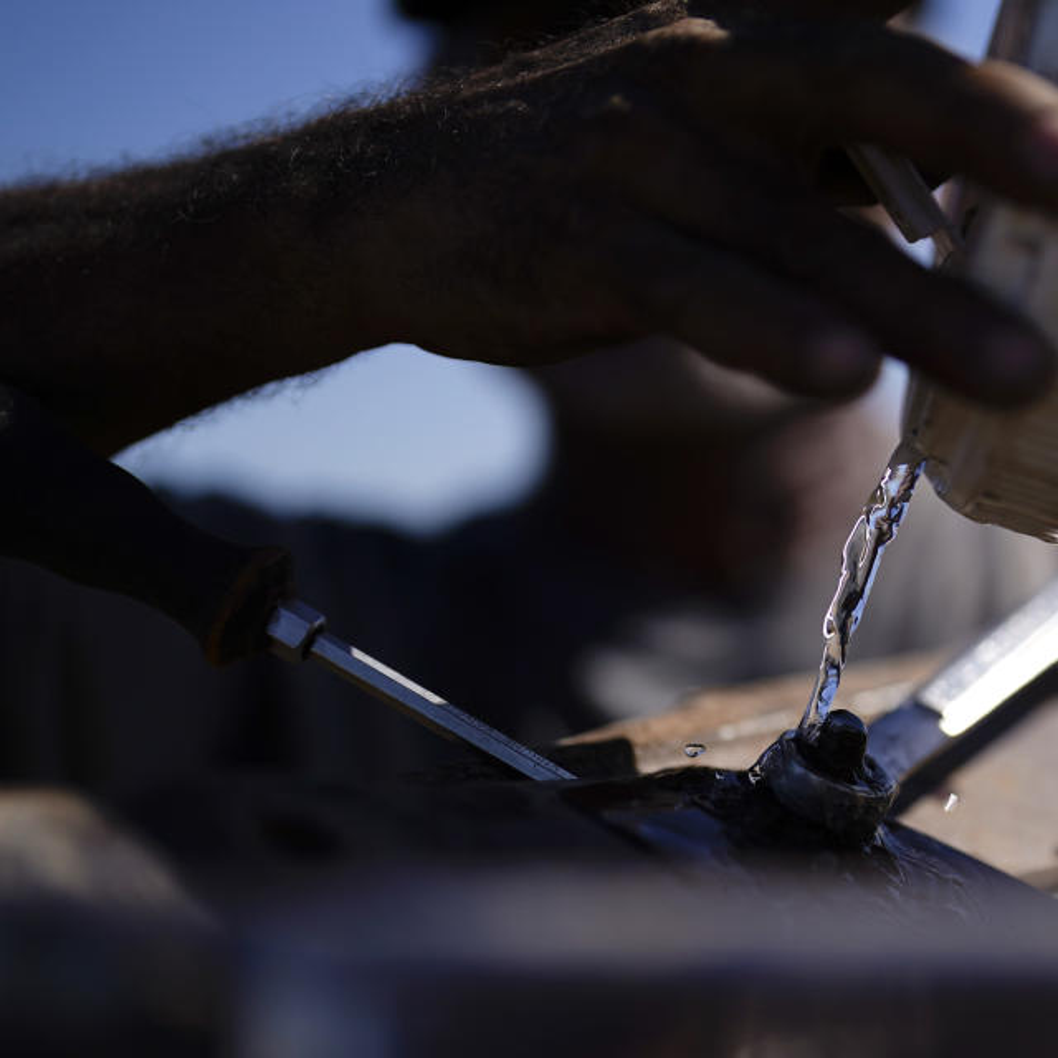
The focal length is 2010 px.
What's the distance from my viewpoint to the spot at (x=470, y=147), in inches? 17 inches
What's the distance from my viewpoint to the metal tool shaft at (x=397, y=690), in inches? 17 inches
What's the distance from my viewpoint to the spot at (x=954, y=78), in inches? 15 inches
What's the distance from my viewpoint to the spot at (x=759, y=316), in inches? 15 inches
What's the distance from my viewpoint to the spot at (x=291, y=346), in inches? 20 inches
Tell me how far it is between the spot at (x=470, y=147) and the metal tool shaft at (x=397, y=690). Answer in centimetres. 12 centimetres
